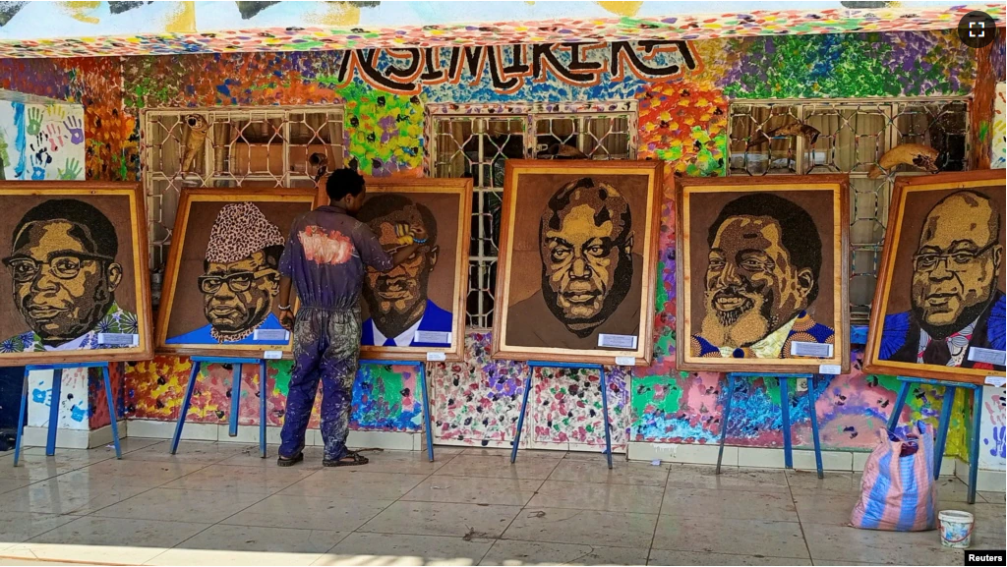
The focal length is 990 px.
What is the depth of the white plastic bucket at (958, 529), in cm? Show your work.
Edges: (955, 510), (955, 548)
Physical span ≈ 17.0 cm
Span in the image = 548 − 510 = 38 px
Distance = focal length × physical span ÷ span in the image = 990 × 17.0 ÷ 38 = 442.9 cm
